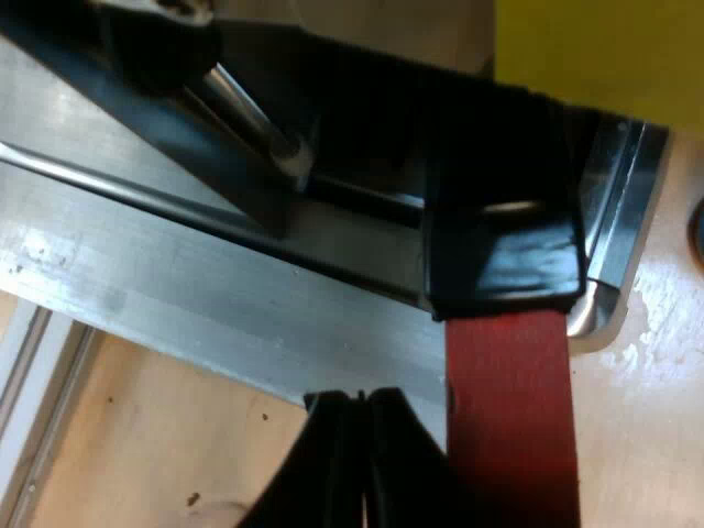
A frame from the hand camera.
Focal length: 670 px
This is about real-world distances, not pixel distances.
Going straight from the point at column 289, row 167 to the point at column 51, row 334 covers 139 millimetres.
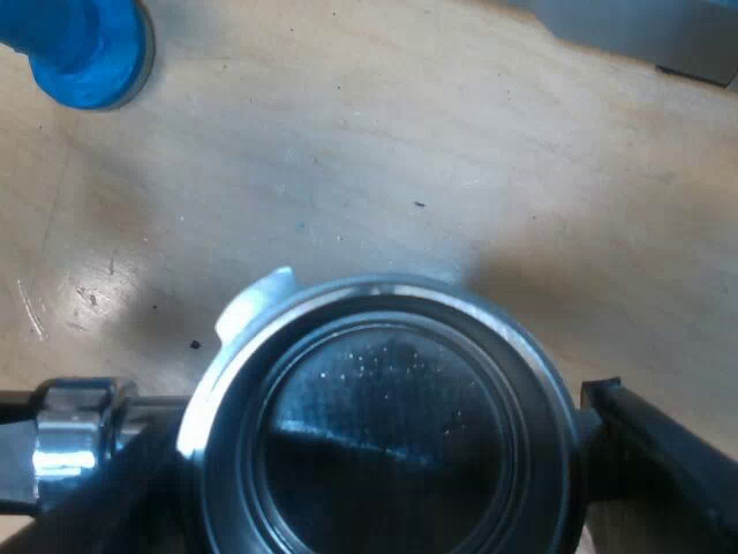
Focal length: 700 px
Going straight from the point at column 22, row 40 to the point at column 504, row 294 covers 188 millimetres.
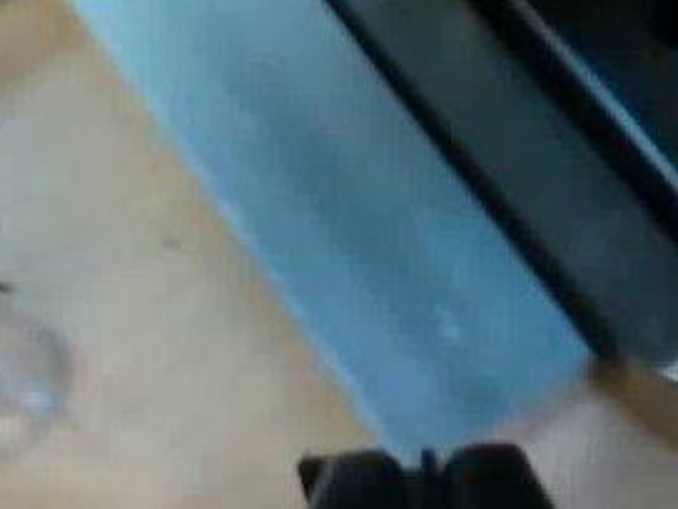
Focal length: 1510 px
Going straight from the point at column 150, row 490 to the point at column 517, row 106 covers 139 millimetres.
